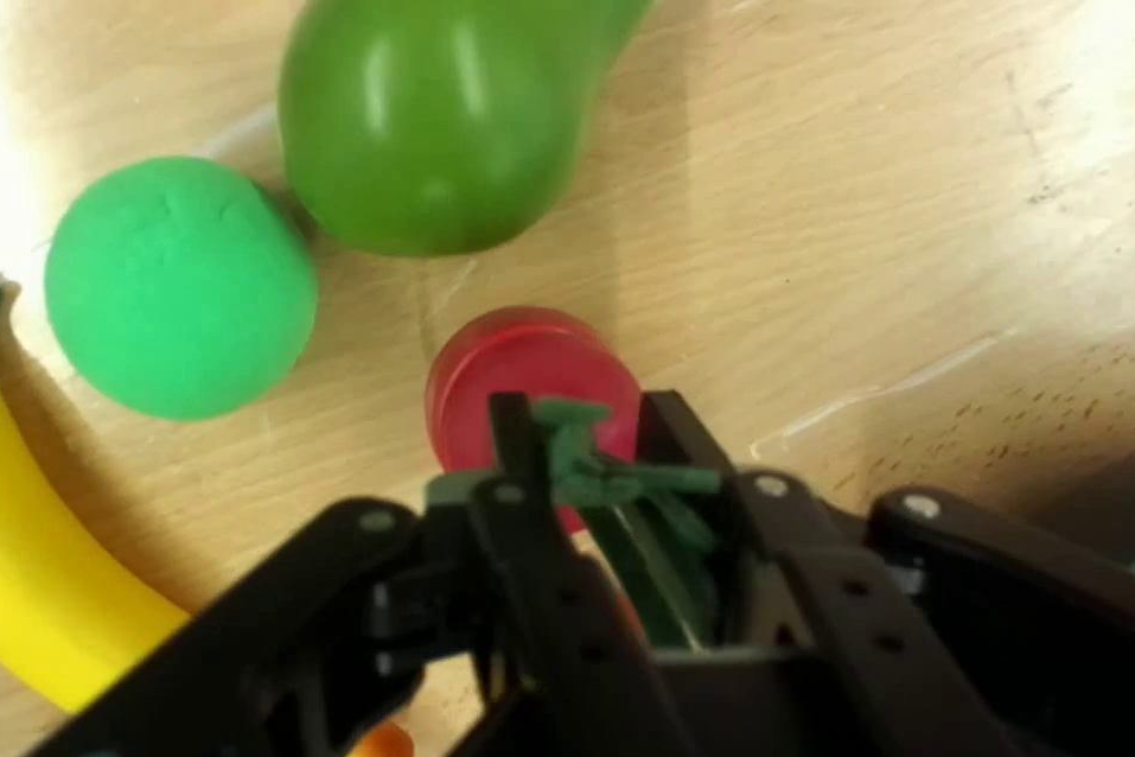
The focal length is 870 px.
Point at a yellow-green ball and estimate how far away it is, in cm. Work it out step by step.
Position in the image: (179, 271)
Endpoints: (96, 181), (258, 397)
Size in the image = sqrt((258 - 96)^2 + (397 - 181)^2) = 270 px
Physical size: about 5.8 cm
Distance from the camera = focal length * physical size / size in the image = 870 * 5.8 / 270 = 18.7 cm
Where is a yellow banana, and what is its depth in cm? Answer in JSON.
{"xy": [37, 591], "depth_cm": 23.3}
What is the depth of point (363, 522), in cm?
11.8
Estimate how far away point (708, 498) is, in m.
0.131
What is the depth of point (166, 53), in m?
0.229
